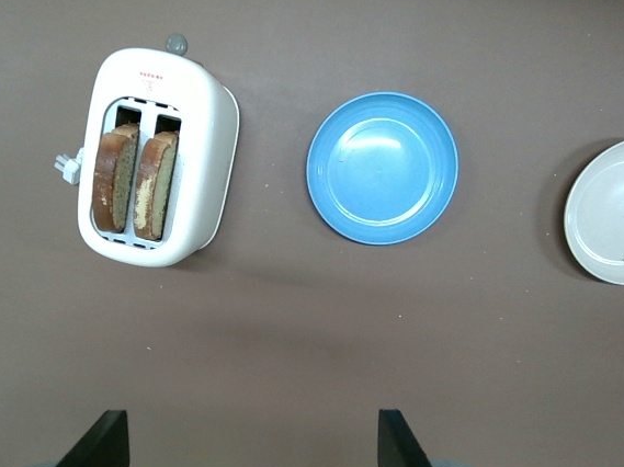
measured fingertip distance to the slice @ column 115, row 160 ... 11.4 inches.
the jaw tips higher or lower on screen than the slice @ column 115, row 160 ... Lower.
